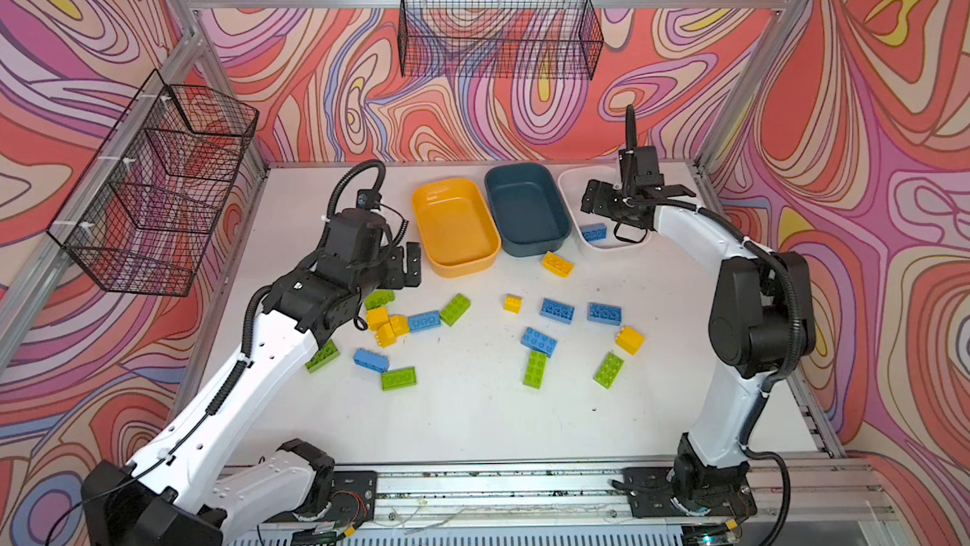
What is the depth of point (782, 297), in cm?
56.0
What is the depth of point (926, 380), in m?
0.672
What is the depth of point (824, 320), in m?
0.862
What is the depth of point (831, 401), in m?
0.863
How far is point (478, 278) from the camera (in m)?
1.018
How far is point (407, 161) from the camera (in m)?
1.283
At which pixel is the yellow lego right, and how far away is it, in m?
(629, 339), 0.909 m
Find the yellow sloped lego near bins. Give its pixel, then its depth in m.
(555, 263), 1.025 m
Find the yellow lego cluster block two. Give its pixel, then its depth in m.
(397, 326), 0.918 m
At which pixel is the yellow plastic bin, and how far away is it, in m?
(460, 232), 1.101 m
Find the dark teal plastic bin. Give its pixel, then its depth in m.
(531, 200), 1.143 m
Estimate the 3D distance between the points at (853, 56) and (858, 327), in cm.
46.8
